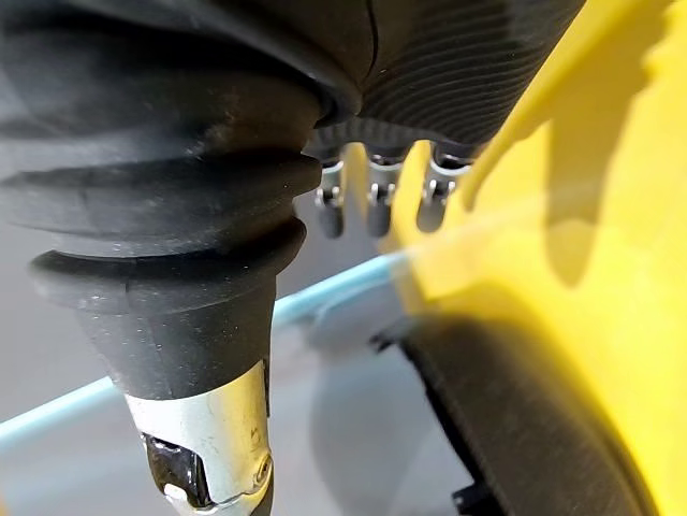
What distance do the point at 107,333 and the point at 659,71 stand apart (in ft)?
0.761

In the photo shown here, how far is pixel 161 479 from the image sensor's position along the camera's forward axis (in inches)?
4.07

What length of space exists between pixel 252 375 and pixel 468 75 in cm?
9.5

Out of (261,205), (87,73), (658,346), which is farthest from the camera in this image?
(658,346)

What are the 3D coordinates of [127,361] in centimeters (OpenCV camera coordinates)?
(-4.7, 2.1, 7.4)

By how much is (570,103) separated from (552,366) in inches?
6.13

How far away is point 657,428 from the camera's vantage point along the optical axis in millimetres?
159

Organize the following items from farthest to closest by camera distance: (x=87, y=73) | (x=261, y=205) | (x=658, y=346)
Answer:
(x=658, y=346) → (x=261, y=205) → (x=87, y=73)

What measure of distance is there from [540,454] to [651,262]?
0.114 metres

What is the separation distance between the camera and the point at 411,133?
0.103 m

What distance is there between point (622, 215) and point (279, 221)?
0.184m

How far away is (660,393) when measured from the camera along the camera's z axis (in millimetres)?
155

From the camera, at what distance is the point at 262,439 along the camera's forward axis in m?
0.109

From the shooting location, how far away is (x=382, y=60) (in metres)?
0.071

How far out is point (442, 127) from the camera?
0.098m

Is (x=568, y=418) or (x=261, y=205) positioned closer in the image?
(x=261, y=205)

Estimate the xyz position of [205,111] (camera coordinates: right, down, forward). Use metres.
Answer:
(-0.018, -0.023, 0.046)

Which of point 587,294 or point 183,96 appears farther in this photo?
point 587,294

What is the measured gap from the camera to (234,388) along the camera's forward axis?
8.8 centimetres

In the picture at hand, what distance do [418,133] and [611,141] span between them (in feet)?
0.425

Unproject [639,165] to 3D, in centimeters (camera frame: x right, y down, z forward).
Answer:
(14.5, -5.1, 15.4)

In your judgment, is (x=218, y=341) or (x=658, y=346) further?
(x=658, y=346)

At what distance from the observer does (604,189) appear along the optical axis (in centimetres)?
16.9
